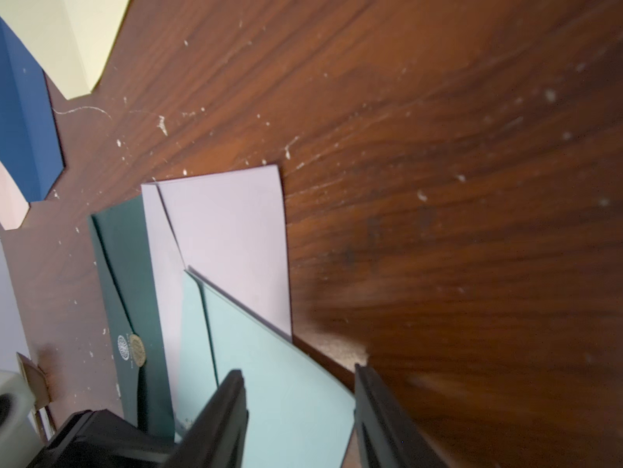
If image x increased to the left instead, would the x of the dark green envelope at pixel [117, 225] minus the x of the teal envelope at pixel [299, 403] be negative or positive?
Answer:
positive
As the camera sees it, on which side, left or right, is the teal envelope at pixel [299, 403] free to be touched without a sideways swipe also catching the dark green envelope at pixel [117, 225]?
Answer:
right
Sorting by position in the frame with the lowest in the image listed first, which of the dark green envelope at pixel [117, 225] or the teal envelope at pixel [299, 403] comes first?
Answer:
the teal envelope
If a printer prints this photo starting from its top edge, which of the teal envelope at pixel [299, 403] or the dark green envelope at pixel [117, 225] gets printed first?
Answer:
the dark green envelope
